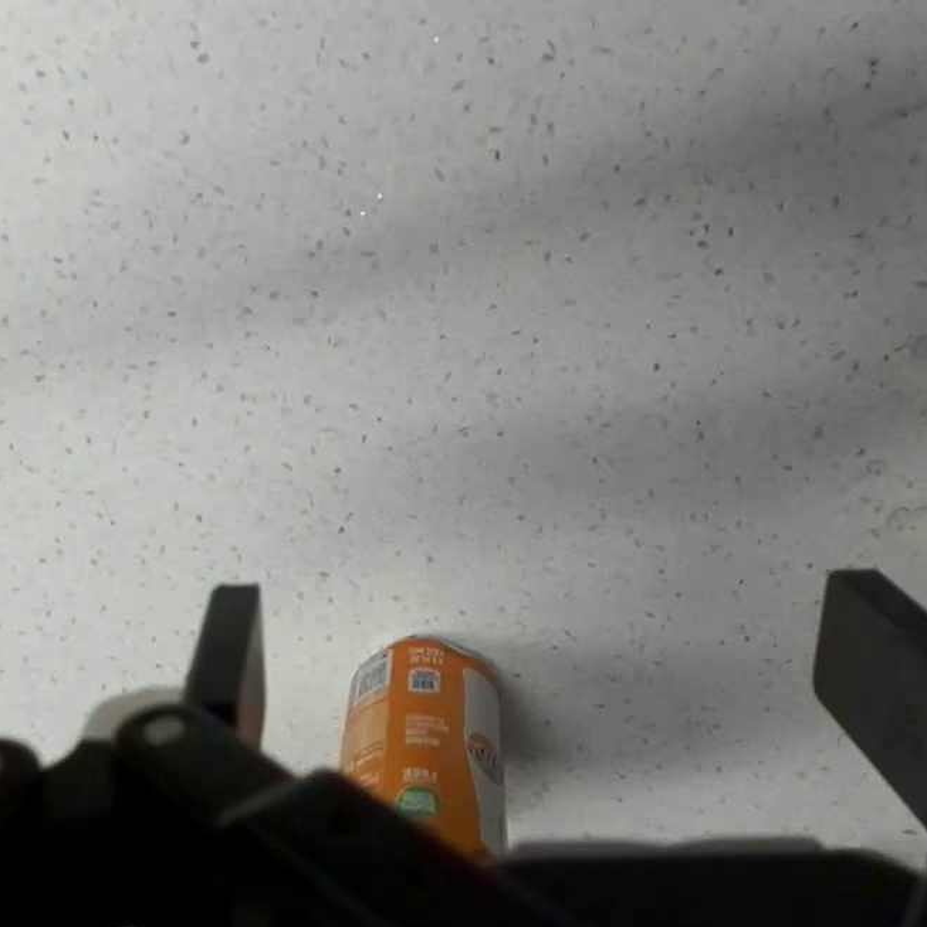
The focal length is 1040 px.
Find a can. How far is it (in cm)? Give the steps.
Pixel: (423, 719)
Edge pixels: (340, 752), (501, 746)
Apparent span = √((501 - 340)² + (752 - 746)²) = 161 px
Real span ≈ 5.3 cm
Depth = focal length × real span / apparent span = 1040 × 5.3 / 161 = 34.2 cm
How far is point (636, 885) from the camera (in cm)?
9.0
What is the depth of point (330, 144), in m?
0.309
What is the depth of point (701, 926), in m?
0.085
